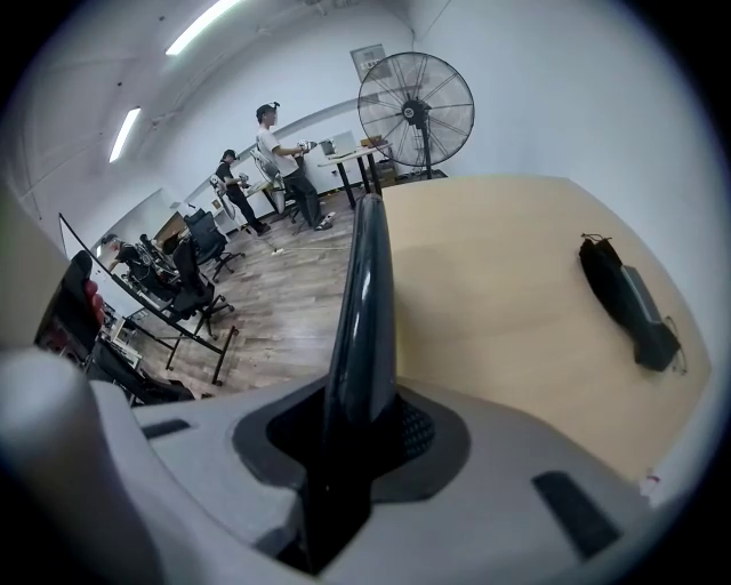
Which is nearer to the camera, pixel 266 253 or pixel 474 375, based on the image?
pixel 474 375

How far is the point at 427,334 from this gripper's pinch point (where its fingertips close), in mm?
217

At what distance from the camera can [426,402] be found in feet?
0.23

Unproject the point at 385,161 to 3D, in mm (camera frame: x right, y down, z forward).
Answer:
(533, -2235, 2488)

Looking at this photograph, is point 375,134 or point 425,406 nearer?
point 425,406

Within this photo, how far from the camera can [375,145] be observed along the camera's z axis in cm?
110.7

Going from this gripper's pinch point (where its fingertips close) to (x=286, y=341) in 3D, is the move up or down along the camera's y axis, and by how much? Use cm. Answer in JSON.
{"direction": "down", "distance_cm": 33.8}

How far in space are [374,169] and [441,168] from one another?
1355 mm

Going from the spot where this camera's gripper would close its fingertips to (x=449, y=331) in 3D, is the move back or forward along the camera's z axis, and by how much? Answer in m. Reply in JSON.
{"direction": "forward", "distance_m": 0.160}

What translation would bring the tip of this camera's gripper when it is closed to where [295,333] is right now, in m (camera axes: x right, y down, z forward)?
(-0.476, 0.274, 1.250)

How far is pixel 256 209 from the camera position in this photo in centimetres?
346.5

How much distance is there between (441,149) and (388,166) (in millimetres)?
2013

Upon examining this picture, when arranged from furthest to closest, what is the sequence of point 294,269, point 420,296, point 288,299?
point 294,269 → point 288,299 → point 420,296

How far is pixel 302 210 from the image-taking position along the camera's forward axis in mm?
2366

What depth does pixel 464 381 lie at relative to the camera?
0.701ft

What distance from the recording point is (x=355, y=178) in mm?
2948

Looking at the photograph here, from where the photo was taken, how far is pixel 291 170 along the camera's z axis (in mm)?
1849

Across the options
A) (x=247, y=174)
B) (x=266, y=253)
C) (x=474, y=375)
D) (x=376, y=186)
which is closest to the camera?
(x=474, y=375)

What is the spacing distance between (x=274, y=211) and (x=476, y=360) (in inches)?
169.90

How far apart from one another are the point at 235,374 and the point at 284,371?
0.56m

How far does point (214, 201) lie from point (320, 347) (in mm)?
4673

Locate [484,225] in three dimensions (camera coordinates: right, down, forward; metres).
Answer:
(0.362, -0.187, 0.393)

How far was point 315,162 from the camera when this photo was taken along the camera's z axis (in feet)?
9.06

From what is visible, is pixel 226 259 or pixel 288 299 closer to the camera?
pixel 288 299

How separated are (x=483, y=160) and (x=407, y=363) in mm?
2079

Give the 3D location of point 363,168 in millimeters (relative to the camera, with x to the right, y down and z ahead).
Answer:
(149, -1917, 2310)

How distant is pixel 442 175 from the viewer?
7.998ft
